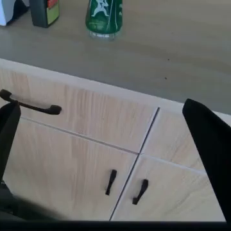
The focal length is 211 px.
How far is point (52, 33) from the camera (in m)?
0.407
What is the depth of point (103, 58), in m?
0.361
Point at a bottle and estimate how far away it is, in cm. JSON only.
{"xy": [104, 18], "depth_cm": 36.0}
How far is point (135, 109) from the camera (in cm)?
32.9
